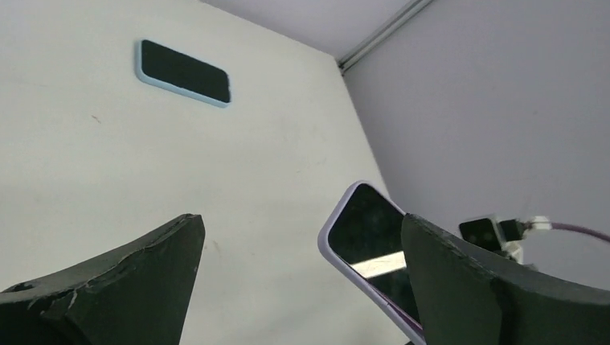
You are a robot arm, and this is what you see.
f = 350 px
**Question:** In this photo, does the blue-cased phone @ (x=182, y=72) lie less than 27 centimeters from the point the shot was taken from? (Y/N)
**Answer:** N

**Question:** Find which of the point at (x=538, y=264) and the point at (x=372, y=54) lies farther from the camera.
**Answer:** point at (x=372, y=54)

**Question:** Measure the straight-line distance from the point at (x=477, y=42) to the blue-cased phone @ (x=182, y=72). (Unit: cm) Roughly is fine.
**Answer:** 58

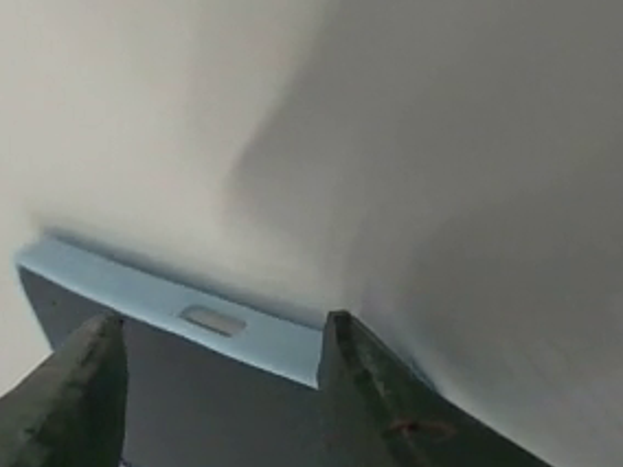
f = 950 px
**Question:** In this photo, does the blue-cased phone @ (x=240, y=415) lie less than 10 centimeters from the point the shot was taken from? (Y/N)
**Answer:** N

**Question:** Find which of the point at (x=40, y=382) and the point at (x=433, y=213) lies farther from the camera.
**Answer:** point at (x=433, y=213)

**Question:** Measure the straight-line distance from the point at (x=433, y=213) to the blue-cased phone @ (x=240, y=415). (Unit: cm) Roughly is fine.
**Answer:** 8

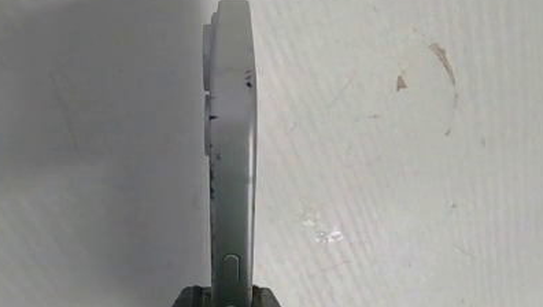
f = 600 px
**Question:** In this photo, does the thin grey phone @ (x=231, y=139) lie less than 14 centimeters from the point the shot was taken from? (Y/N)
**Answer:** Y

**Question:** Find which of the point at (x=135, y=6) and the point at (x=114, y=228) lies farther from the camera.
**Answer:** point at (x=114, y=228)

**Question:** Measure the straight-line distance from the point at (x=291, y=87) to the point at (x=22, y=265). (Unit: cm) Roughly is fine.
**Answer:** 10

